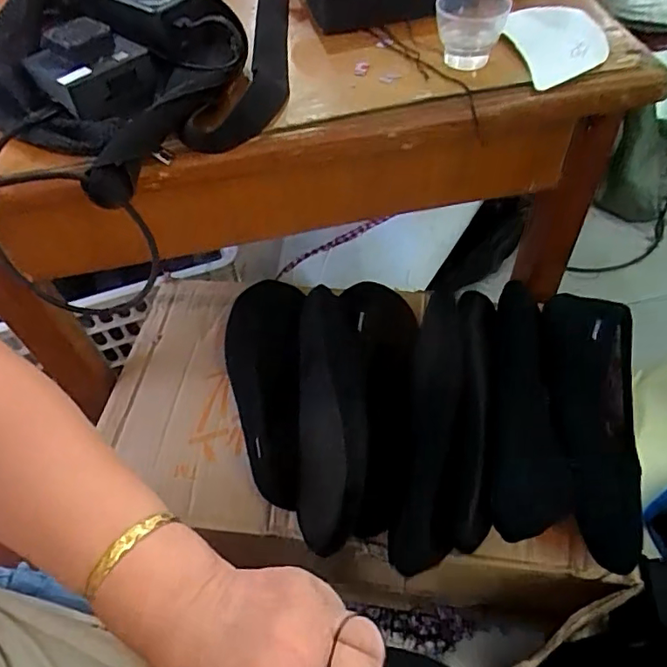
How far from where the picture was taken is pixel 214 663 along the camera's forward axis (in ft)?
0.82

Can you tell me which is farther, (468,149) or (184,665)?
(468,149)

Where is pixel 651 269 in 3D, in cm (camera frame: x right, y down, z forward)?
(61.3, -12.4, 106.8)

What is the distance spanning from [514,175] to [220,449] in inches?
15.44

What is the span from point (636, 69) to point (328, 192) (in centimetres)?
26.2

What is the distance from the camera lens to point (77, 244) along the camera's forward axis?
454mm

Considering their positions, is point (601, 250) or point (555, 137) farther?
point (601, 250)

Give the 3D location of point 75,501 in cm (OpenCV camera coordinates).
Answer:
(-14.2, 9.2, 30.1)

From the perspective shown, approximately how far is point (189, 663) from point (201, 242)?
13.43 inches

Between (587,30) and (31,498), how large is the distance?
0.53 m

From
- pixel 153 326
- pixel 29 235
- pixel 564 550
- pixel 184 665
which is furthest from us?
pixel 153 326

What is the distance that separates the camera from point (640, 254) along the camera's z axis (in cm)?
107.8

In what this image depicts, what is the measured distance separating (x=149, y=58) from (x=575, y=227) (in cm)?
43.3

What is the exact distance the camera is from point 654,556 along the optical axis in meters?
0.71

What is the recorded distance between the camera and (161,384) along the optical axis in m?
0.63

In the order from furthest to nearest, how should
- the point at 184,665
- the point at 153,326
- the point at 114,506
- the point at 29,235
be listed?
1. the point at 153,326
2. the point at 29,235
3. the point at 114,506
4. the point at 184,665

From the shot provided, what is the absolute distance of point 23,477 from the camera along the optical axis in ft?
0.99

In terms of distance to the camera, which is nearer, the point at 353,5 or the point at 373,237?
the point at 353,5

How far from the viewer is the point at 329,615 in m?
0.27

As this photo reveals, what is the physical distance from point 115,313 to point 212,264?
0.16 meters

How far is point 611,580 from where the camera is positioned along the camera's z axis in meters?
0.49

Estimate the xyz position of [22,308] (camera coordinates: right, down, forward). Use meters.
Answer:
(-0.292, -0.023, 0.516)

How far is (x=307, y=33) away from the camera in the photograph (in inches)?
19.31
